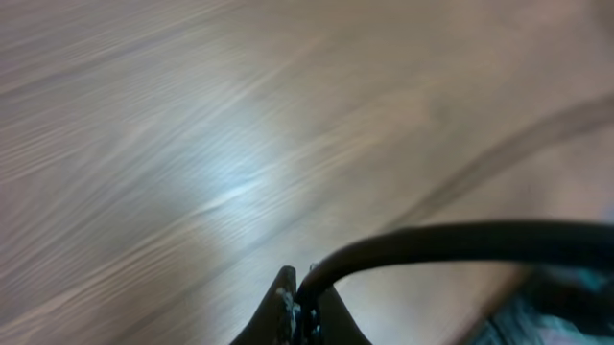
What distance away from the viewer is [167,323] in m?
0.348

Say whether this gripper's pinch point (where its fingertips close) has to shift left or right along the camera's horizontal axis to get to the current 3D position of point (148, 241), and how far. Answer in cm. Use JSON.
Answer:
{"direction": "left", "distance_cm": 18.1}

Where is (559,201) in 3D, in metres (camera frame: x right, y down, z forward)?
(0.467, 0.053, 0.571)

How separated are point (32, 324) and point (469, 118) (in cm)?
64.3

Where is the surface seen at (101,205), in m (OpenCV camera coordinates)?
(-0.229, 0.036, 0.343)

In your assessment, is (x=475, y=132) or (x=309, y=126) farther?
(x=475, y=132)

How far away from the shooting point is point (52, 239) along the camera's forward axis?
0.325 m

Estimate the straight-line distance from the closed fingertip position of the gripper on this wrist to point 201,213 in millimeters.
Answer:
307

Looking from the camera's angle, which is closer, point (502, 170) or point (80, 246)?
point (80, 246)

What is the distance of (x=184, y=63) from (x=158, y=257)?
0.781ft

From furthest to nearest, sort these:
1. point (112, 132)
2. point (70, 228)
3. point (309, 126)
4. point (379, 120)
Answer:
point (379, 120), point (309, 126), point (112, 132), point (70, 228)

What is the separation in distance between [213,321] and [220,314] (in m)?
0.010

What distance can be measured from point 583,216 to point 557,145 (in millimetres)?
143

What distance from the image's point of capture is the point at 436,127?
50.3 cm

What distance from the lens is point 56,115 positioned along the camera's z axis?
341 mm

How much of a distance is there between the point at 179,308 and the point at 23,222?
18.4cm

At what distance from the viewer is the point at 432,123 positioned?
0.501 metres

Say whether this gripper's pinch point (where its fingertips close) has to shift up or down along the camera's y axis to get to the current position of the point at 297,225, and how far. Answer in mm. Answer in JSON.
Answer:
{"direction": "down", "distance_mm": 35}

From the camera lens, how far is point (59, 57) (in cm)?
34.9

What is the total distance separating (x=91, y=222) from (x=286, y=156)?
0.235 meters

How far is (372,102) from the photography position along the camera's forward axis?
471 millimetres

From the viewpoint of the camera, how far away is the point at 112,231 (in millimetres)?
343

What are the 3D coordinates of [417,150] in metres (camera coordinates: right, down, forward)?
(0.171, -0.035, 0.485)

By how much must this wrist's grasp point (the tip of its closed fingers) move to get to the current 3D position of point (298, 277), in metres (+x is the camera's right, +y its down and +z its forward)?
(-0.011, 0.101, 0.306)

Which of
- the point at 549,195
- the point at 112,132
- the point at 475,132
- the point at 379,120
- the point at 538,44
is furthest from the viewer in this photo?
the point at 538,44

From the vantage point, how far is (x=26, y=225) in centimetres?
32.0

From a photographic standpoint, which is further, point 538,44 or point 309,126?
point 538,44
